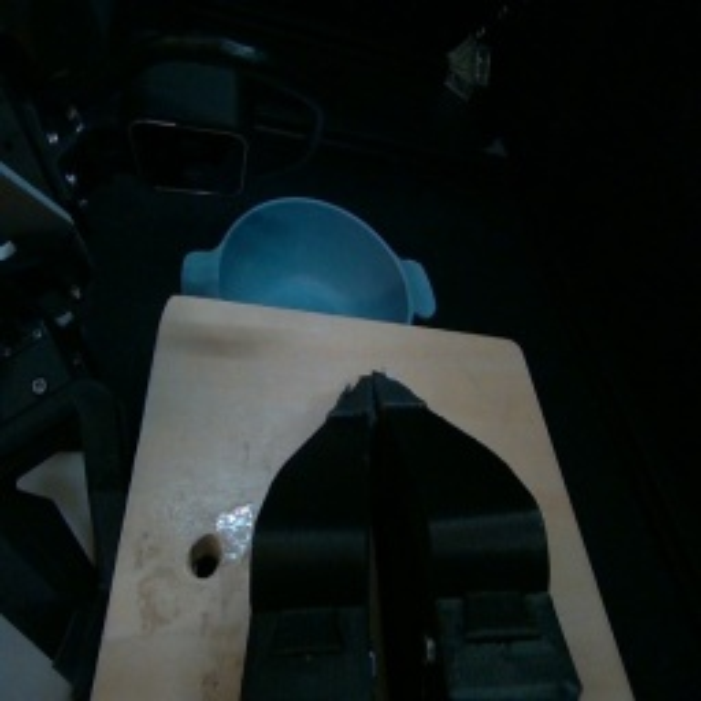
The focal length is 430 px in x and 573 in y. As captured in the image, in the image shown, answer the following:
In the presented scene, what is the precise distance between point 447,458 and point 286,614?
4.0 centimetres

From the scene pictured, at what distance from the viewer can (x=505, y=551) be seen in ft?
0.234

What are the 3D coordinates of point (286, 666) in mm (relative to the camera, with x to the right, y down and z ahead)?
(-10, 37, 67)

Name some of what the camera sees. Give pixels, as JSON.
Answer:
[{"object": "blue-grey bowl", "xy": [308, 269]}]

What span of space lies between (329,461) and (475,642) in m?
0.038

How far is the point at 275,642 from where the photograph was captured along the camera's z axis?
6.9 cm

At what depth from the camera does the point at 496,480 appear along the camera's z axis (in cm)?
8.2

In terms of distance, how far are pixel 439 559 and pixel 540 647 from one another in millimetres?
18

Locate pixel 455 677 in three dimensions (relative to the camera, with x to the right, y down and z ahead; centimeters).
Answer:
(1.7, 3.7, 6.5)

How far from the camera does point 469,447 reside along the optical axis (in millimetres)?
94

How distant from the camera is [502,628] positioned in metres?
0.069

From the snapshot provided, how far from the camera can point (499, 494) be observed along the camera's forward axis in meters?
0.079

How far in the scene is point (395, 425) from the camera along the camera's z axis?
0.107 meters

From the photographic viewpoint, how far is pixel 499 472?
0.279 ft
